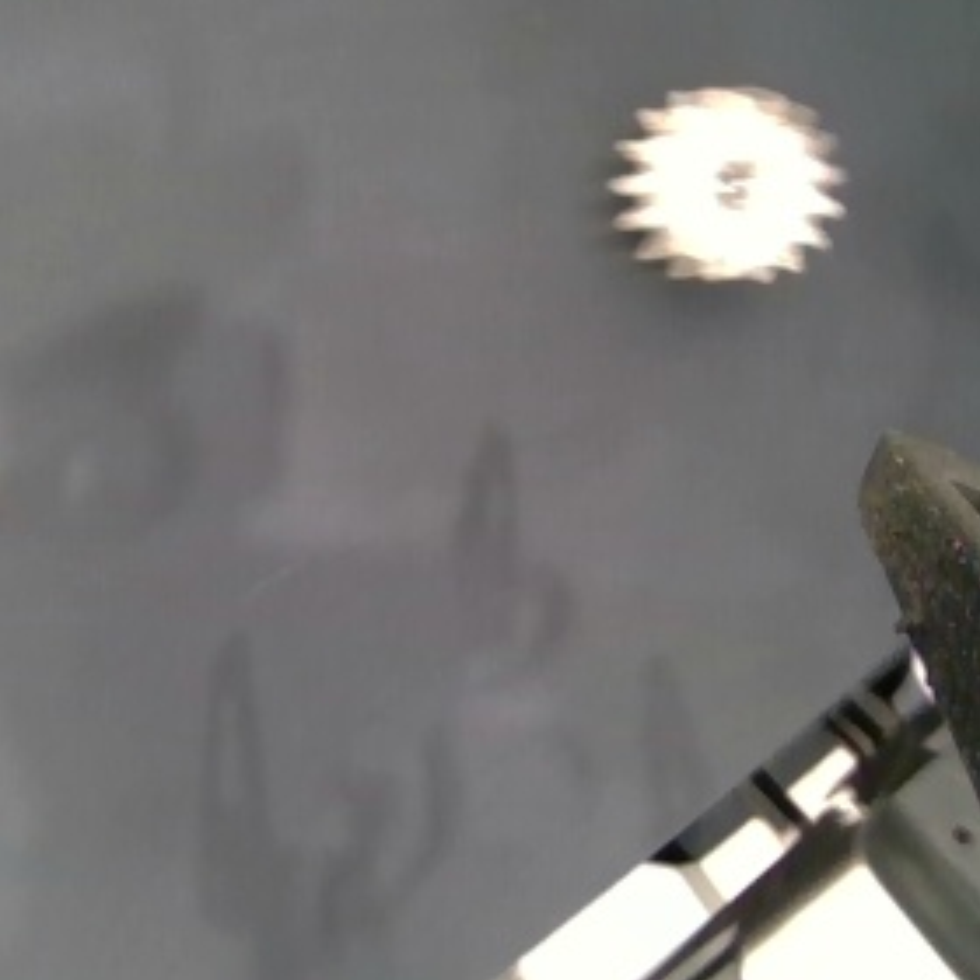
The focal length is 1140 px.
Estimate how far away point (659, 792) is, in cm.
30.3
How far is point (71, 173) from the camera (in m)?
0.25
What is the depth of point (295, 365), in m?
0.27
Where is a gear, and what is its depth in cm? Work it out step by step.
Pixel: (729, 180)
Edges: (614, 185), (827, 185)
Span in the image = 827 - 614 = 213 px
Physical span ≈ 4.8 cm
Depth = focal length × physical span / span in the image = 1140 × 4.8 / 213 = 25.7 cm
